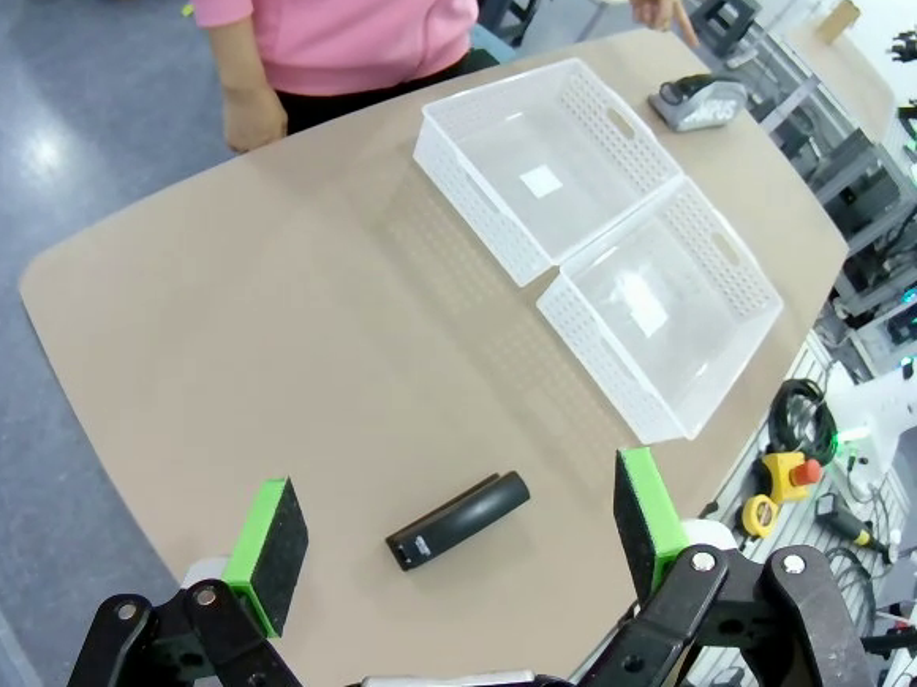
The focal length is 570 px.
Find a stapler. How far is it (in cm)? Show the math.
Pixel: (457, 518)
Endpoints: (396, 557), (523, 480)
Size in the image = sqrt((523 - 396)^2 + (557 - 480)^2) = 149 px
True size: about 12.1 cm
Depth = focal length * true size / size in the image = 570 * 12.1 / 149 = 46.3 cm
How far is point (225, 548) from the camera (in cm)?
41.0
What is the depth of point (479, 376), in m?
0.543
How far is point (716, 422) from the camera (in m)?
0.615
